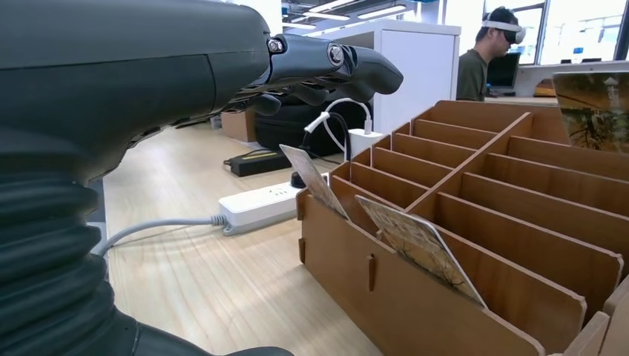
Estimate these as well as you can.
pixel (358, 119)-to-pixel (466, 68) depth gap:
1181 mm
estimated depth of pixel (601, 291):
131 mm
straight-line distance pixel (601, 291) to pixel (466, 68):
2065 mm
